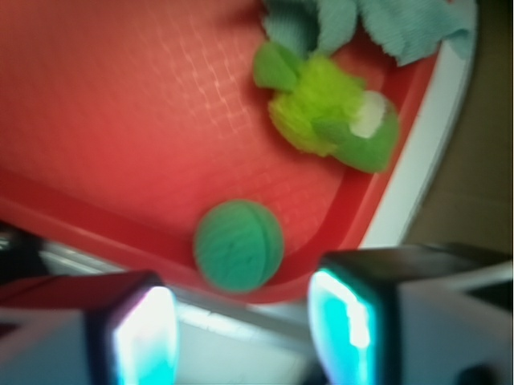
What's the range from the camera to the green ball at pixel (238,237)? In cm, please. roughly 11.3cm
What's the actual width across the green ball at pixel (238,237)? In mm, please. roughly 40mm
